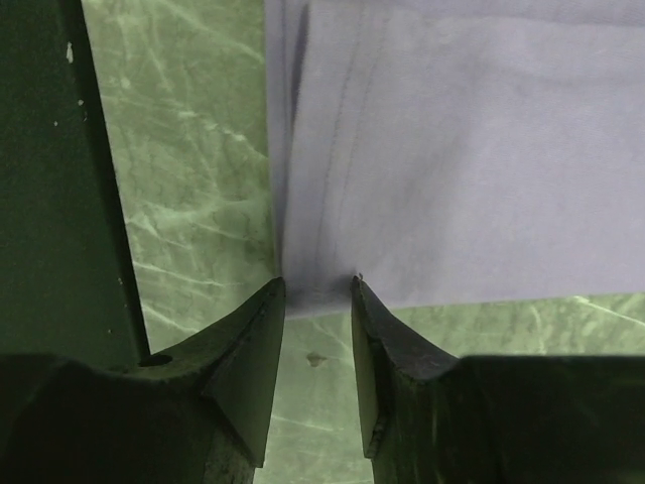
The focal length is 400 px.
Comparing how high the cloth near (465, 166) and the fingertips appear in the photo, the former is higher.
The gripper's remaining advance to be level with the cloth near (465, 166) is 2.7 centimetres.
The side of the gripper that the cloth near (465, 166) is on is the right.
